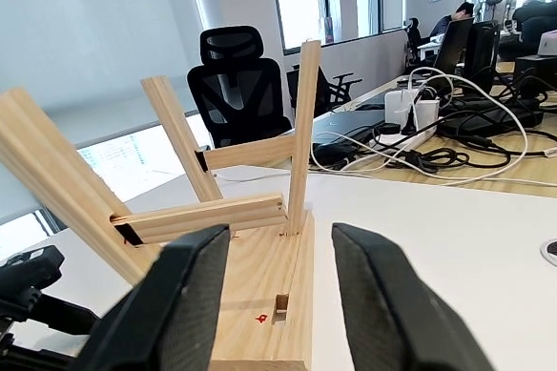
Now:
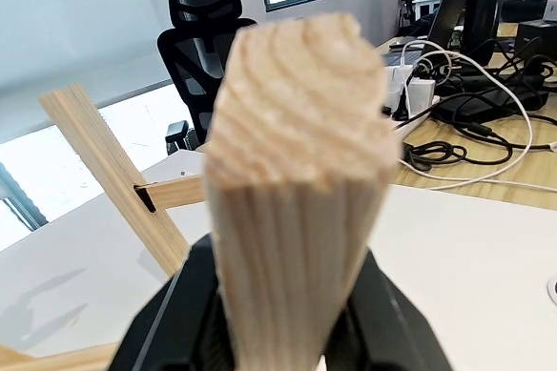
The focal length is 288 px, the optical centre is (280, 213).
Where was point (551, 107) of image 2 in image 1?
[546, 125]
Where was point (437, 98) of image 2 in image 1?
[441, 117]
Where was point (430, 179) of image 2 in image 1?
[437, 179]
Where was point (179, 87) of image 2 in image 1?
[204, 116]
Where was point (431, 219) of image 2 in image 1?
[438, 206]
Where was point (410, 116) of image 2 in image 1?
[418, 130]
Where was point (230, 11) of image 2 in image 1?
[252, 52]
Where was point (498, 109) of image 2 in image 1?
[497, 125]
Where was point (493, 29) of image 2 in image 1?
[492, 62]
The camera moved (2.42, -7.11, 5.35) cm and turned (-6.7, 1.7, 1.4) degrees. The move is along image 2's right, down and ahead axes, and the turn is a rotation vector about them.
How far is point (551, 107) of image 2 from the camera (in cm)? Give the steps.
Match in image 1: (546, 125)
Lens distortion: small
Corrected for the turn = (546, 125) rotated by (6.7, -1.7, -1.4) degrees = (539, 83)
Shift in y = 83 - 107 = -24 px
Pixels from centre = 83 - 213 = -130 px
Depth = (focal length * move down - pixels from centre * move ahead) / shift = (288 * (-7.11) - (-130) * 5.35) / (-24) = (-2047.68 - (-695.5)) / (-24) = -1352.18 / (-24) = 56.3 cm
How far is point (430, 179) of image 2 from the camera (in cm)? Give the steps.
Match in image 1: (437, 179)
Lens distortion: small
Corrected for the turn = (437, 179) rotated by (6.7, -1.7, -1.4) degrees = (428, 141)
Shift in y = 141 - 179 = -38 px
Pixels from centre = 141 - 213 = -72 px
Depth = (focal length * move down - pixels from centre * move ahead) / shift = (288 * (-7.11) - (-72) * 5.35) / (-38) = (-2047.68 - (-385.2)) / (-38) = -1662.48 / (-38) = 43.7 cm
